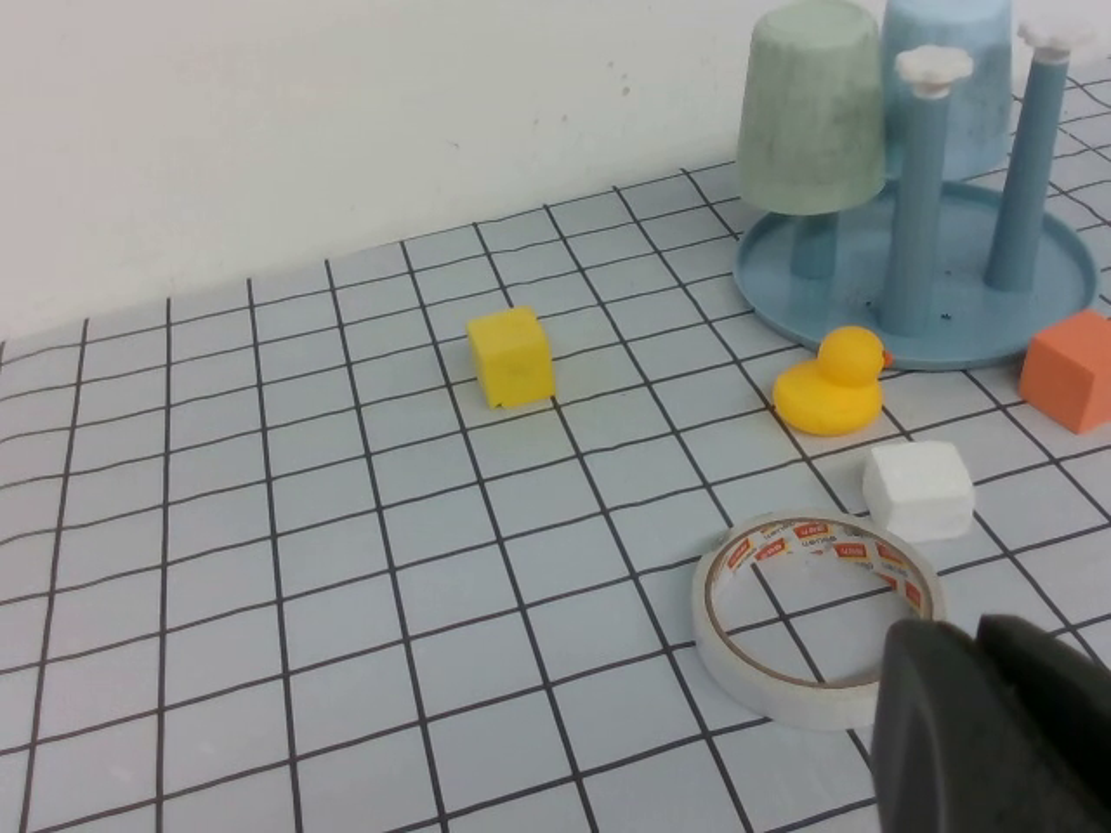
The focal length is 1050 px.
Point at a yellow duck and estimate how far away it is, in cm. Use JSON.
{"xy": [830, 394], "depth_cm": 48.8}
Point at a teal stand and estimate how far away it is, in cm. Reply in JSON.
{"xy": [1016, 242], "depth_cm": 56.1}
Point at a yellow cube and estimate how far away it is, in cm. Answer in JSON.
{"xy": [511, 351], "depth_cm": 51.8}
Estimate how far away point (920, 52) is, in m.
0.480
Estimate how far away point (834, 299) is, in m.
0.583
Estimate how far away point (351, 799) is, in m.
0.373
